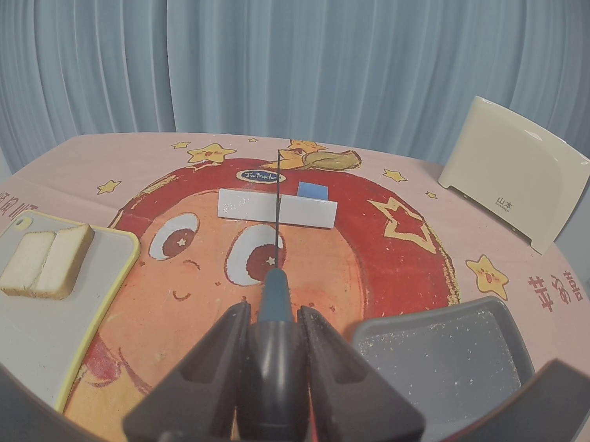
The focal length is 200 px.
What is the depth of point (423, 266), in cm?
16.2
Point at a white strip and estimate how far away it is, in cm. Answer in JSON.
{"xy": [235, 204], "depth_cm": 19.7}
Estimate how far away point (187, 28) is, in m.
0.634
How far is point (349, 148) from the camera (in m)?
0.381
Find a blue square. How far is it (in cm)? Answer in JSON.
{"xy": [308, 190], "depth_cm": 25.3}
